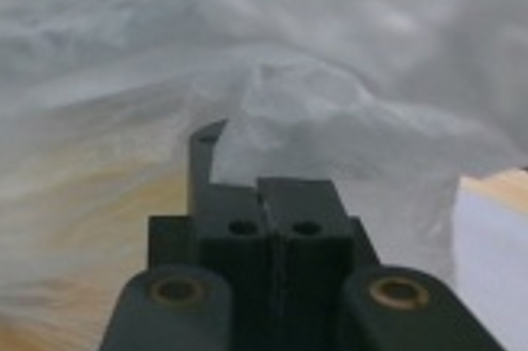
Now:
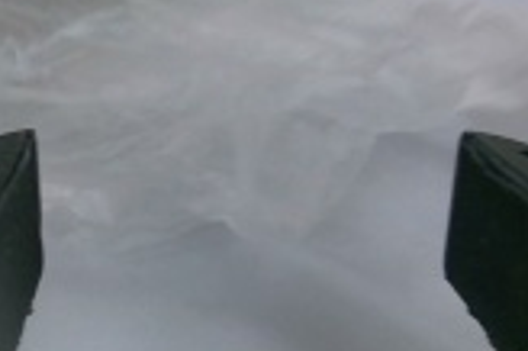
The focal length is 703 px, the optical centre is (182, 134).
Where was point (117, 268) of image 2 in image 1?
out of view
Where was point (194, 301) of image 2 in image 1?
out of view
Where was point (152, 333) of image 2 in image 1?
out of view
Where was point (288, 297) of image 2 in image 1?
out of view
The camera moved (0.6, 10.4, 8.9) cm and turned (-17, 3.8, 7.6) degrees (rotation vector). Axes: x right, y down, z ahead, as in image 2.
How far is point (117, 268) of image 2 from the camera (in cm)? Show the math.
In image 1: out of view, so can't triangulate
Depth by eye ≈ 18.9 cm
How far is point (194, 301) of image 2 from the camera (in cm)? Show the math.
In image 1: out of view, so can't triangulate
Depth by eye ≈ 17.8 cm
